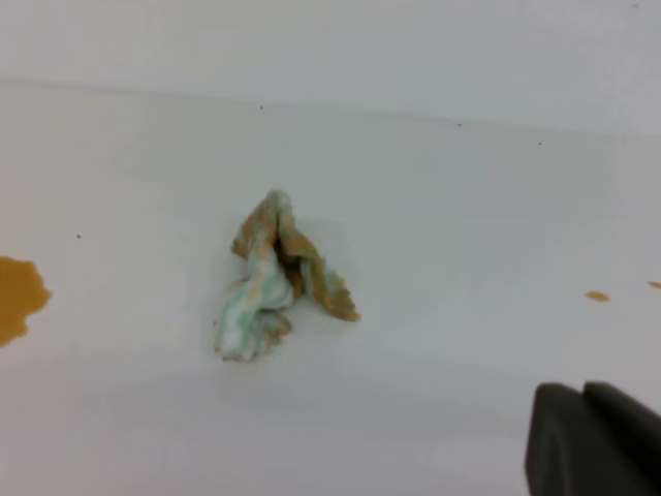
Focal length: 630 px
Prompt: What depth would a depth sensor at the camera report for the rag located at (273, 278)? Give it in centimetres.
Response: 33.8 centimeters.

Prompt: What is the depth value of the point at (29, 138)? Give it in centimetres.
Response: The camera is 49.4 centimeters from the point at (29, 138).

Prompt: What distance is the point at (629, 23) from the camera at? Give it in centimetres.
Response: Somewhere near 53.2 centimeters.

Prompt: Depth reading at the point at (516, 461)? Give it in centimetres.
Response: About 30.5 centimeters.

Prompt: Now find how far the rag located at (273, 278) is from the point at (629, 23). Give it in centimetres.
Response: 40.4 centimeters or so.

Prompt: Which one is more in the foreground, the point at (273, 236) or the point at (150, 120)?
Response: The point at (273, 236) is nearer.

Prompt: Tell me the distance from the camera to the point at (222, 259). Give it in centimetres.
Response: It's roughly 40.4 centimeters from the lens.

